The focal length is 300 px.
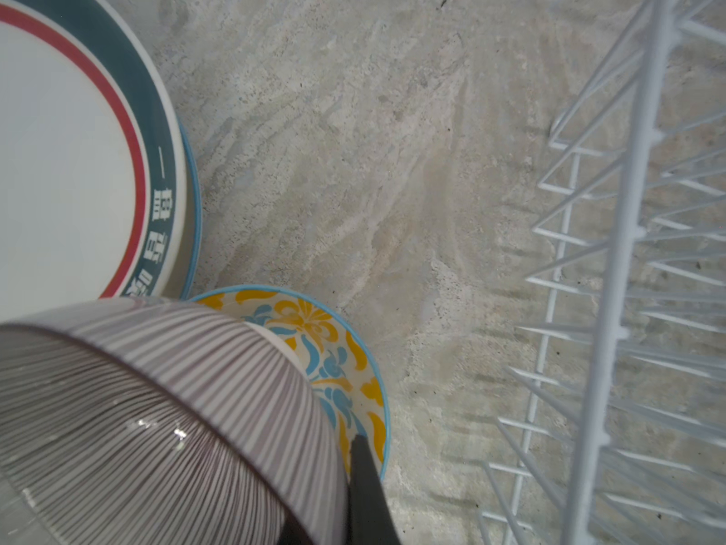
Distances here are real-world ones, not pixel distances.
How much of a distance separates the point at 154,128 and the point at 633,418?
32.5 cm

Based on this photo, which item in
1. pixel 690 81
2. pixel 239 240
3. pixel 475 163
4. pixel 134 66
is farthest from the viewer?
pixel 690 81

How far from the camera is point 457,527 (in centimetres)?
19.4

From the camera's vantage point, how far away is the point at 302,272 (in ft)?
0.605

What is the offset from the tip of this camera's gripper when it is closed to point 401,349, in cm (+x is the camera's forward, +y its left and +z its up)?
(10.0, -3.3, 0.8)

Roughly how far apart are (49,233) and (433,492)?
0.251 metres

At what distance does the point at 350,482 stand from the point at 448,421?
0.141 m

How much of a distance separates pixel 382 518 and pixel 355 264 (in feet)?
0.453

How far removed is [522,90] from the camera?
0.707 ft

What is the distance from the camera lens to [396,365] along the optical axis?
192 mm

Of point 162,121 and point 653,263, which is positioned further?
point 653,263

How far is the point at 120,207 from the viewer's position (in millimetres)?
138

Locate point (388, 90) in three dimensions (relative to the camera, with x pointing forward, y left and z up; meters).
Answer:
(0.199, -0.015, 0.108)

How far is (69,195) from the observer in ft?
0.446

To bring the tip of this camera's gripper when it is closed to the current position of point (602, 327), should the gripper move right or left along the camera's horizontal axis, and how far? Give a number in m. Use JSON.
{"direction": "right", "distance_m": 0.072}

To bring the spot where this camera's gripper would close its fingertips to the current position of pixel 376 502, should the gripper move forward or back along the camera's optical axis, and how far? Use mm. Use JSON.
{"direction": "back", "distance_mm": 25}

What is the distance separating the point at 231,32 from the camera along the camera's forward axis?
18.4cm

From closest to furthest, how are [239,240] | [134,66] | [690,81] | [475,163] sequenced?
1. [134,66]
2. [239,240]
3. [475,163]
4. [690,81]

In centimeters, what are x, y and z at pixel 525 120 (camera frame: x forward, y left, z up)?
(21.5, -10.6, 9.4)

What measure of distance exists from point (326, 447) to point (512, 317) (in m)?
0.170

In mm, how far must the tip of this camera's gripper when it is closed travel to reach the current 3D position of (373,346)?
99

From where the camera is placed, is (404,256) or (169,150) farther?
(404,256)

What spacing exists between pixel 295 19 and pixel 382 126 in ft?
0.272

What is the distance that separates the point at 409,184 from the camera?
0.652ft

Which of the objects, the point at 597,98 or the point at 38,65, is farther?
the point at 597,98

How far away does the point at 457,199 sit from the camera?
204 millimetres

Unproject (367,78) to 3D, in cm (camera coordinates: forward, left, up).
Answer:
(19.8, -0.2, 11.5)
